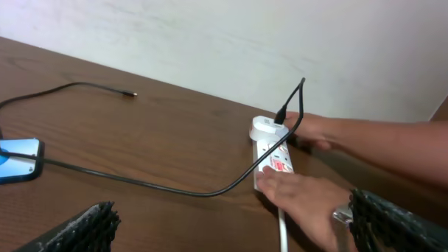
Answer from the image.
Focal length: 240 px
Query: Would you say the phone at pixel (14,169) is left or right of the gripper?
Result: left
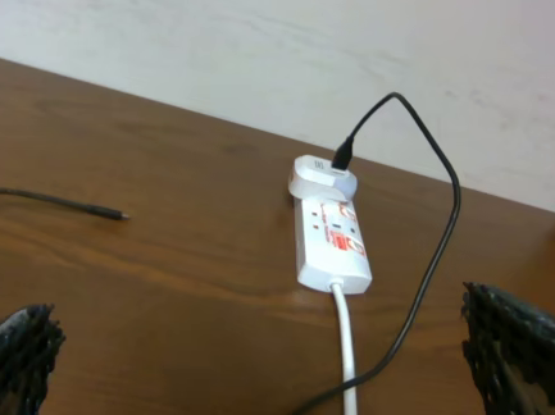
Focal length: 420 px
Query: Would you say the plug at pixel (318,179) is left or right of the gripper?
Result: right
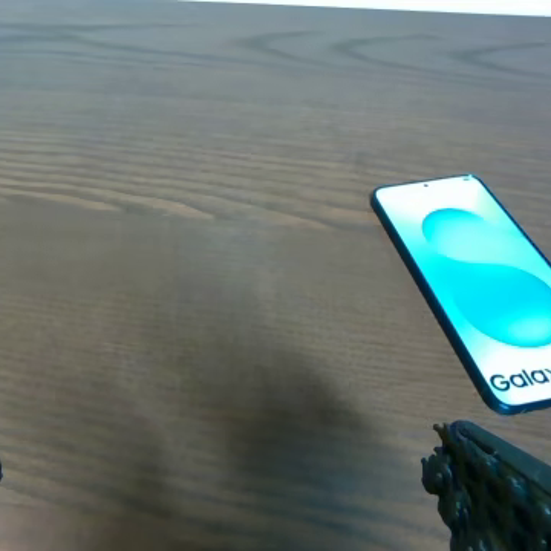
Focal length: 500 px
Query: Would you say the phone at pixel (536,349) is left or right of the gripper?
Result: right
